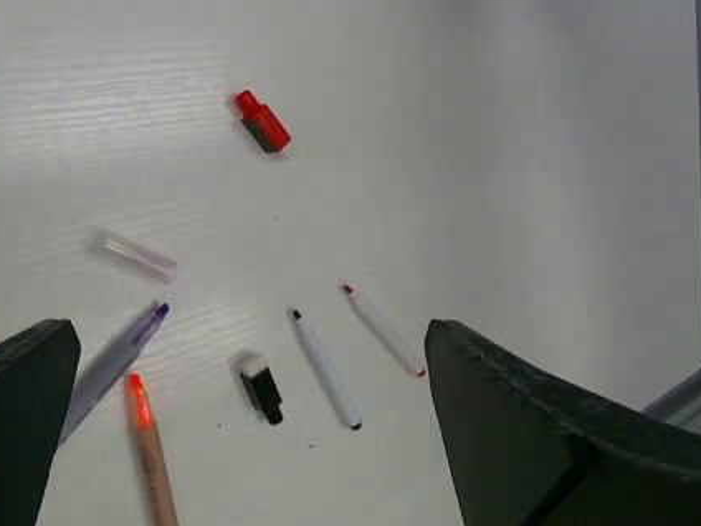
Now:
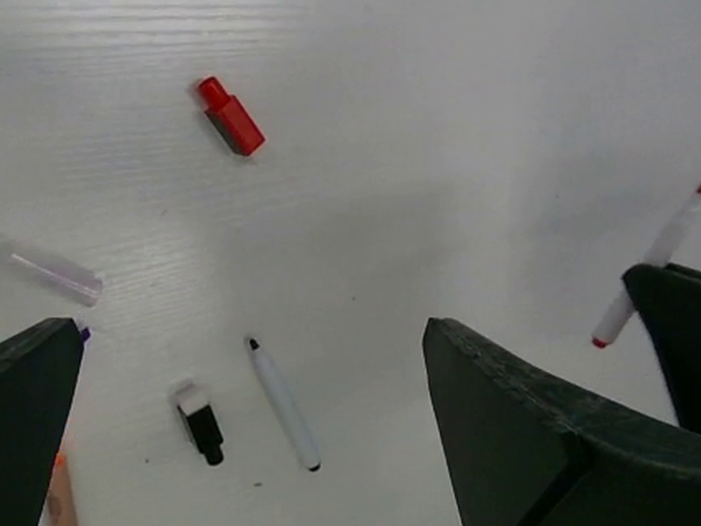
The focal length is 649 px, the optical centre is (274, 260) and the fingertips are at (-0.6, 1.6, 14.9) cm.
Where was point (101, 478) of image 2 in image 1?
[184, 442]
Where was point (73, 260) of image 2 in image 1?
[152, 244]
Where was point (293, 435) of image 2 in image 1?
[335, 397]
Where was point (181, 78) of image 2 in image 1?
[221, 94]
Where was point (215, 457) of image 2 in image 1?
[276, 417]
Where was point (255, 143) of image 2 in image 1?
[284, 142]
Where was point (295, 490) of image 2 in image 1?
[342, 449]
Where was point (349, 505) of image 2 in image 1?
[389, 463]
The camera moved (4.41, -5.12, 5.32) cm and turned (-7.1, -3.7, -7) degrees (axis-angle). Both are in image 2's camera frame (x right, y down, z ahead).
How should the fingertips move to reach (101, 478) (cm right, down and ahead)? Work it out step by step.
In image 1: (184, 442)
Lens distortion: small
With the camera's turn undone = (184, 442) rotated by (7.1, 3.7, 7) degrees = (212, 348)
Parallax in y = 348 - 478 = -130 px
Pixels from centre = 348 - 260 = 88 px
Depth = (focal length × move down - pixels from centre × move ahead) / parallax = (649 × (-5.12) - 88 × 5.32) / (-130) = (-3322.88 - 468.16) / (-130) = -3791.04 / (-130) = 29.2 cm
Right of the camera = (x - centre x) × depth / focal length = (101 - 274) × 29.2 / 649 = -7.8 cm
Down from the camera = (y - centre y) × depth / focal length = (478 - 260) × 29.2 / 649 = 9.8 cm
Offset = (right, down, depth) - fingertips = (-7.8, 9.8, 29.2) - (-0.6, 1.6, 14.9) = (-7.2, 8.2, 14.3) cm
Is that point where the fingertips would close? no
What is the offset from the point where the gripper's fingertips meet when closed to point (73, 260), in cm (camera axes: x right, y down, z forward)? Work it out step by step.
In image 1: (152, 244)
Lens distortion: small
With the camera's turn undone = (152, 244) rotated by (7.1, 3.7, 7) degrees = (201, 151)
Parallax in x = 201 - 73 = 128 px
Pixels from centre = 201 - 274 = -73 px
Depth = (focal length × move right - pixels from centre × move ahead) / parallax = (649 × 4.41 - (-73) × 5.32) / 128 = (2862.09 - (-388.36)) / 128 = 3250.45 / 128 = 25.4 cm
Right of the camera = (x - centre x) × depth / focal length = (73 - 274) × 25.4 / 649 = -7.9 cm
Down from the camera = (y - centre y) × depth / focal length = (260 - 260) × 25.4 / 649 = 0.0 cm
Offset = (right, down, depth) - fingertips = (-7.9, 0.0, 25.4) - (-0.6, 1.6, 14.9) = (-7.3, -1.6, 10.5) cm
Is that point where the fingertips would close? no
